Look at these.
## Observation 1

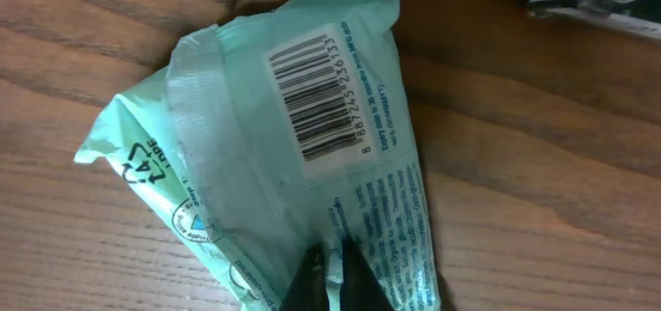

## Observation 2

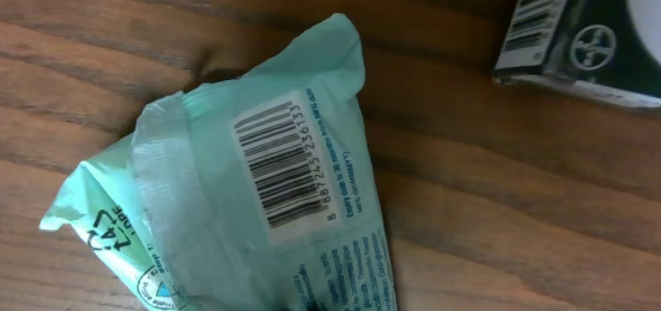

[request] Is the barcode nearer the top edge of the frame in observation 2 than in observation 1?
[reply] No
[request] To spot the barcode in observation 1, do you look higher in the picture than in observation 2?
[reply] Yes
